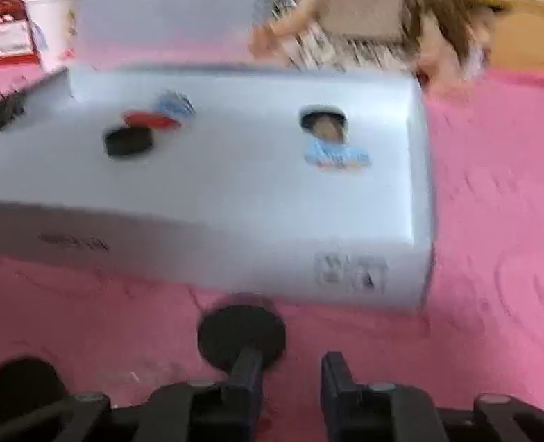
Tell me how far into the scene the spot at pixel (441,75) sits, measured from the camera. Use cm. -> Depth: 42.9 cm.
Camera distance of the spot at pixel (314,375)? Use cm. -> About 18.0 cm from the camera.
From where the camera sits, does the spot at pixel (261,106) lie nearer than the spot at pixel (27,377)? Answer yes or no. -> No.
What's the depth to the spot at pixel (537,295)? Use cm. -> About 21.1 cm.
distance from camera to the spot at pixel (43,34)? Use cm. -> That's 51.8 cm.
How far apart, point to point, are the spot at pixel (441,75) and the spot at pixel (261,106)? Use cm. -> Roughly 16.6 cm in a straight line.
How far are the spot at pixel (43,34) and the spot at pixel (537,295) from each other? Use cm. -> 54.5 cm or so.
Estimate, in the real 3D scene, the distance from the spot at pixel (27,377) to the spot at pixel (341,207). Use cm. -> Close to 17.6 cm.
